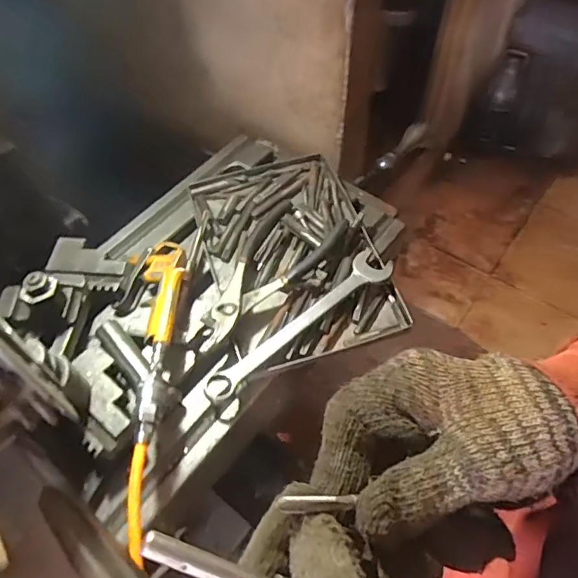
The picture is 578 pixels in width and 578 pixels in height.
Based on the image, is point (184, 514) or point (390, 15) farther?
point (390, 15)

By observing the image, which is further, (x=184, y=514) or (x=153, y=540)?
(x=184, y=514)

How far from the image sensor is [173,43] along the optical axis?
1.016m

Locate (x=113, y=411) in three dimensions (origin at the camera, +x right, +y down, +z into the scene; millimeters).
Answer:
(-142, 99, 399)

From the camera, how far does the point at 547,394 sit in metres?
0.243

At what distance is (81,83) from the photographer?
1.093m

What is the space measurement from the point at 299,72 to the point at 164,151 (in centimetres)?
41.9

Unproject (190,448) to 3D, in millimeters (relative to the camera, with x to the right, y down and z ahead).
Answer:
(-84, 136, 421)

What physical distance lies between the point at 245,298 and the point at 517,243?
4.580 feet

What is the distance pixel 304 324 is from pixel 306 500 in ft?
0.777

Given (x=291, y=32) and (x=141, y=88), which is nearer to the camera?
(x=291, y=32)

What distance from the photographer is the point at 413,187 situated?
169.3 centimetres

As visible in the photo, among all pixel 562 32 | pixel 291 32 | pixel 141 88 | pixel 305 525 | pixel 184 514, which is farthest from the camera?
pixel 562 32

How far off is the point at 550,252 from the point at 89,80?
4.697 ft

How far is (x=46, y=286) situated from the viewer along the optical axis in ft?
1.380

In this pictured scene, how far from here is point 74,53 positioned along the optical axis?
1.048 metres

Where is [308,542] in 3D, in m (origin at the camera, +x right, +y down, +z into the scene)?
(0.009, 0.113, 0.222)

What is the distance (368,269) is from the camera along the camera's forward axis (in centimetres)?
48.5

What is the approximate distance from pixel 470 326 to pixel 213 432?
45.61 inches

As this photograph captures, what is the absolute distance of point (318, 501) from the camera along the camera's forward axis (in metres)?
0.235

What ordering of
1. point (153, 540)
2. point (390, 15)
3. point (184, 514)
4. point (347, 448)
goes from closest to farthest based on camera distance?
1. point (153, 540)
2. point (347, 448)
3. point (184, 514)
4. point (390, 15)

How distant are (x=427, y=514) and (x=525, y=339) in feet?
4.243

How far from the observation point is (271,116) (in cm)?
106.9
